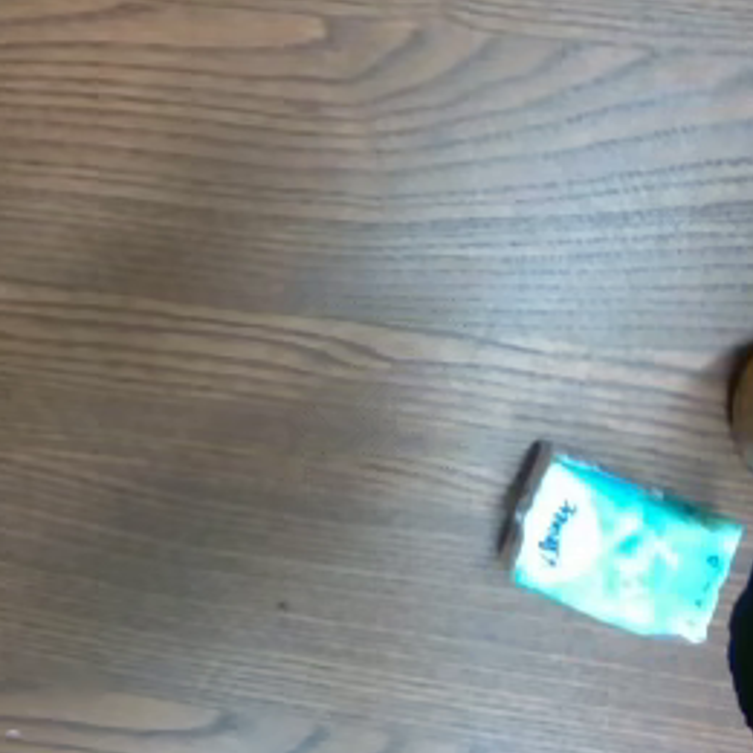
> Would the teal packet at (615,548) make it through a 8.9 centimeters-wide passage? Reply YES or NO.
YES
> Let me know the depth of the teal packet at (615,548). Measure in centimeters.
34.3 centimeters
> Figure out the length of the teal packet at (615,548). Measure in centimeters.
7.7 centimeters
